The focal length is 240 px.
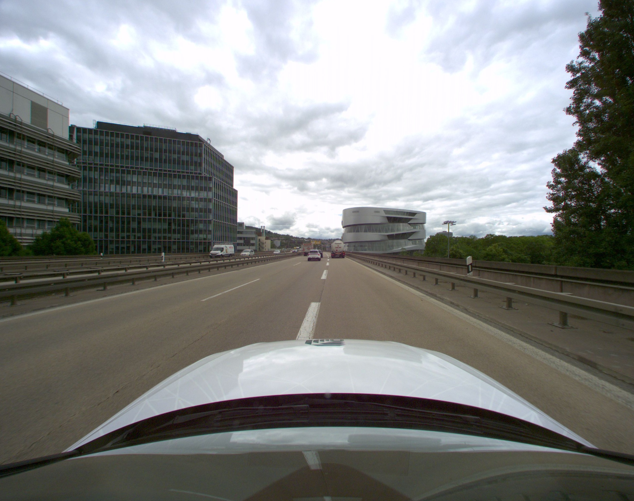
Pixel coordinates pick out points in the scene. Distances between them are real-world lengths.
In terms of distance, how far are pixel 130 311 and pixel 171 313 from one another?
1458 millimetres

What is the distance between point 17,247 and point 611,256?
4540 centimetres

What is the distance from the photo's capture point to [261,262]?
2886 centimetres

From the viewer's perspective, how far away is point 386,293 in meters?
8.17

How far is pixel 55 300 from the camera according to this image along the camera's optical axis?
7.51 m

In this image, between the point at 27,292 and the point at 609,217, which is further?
the point at 609,217

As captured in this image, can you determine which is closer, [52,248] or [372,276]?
[372,276]

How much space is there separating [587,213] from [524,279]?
11450 mm

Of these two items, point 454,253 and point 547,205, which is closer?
point 547,205

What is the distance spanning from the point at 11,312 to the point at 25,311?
24 centimetres

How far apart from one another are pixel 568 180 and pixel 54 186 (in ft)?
217

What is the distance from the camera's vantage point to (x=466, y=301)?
6.50 metres

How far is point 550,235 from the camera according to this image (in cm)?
1365

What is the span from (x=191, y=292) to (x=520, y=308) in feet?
33.6

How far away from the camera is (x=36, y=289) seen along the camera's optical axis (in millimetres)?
6964

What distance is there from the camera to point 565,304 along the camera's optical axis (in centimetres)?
400

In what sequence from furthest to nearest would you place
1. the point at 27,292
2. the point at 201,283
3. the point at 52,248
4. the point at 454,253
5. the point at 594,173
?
the point at 454,253 > the point at 52,248 > the point at 594,173 > the point at 201,283 > the point at 27,292

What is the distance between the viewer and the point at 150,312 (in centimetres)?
607

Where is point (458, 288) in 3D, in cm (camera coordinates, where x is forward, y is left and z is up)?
(855, -494, -139)

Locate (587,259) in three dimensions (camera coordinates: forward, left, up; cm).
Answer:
(1208, -1357, -52)

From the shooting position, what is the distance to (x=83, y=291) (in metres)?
8.93

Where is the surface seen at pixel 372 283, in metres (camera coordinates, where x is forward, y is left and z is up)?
(10.68, -2.32, -1.54)

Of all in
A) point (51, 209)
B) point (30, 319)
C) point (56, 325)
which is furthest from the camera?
point (51, 209)
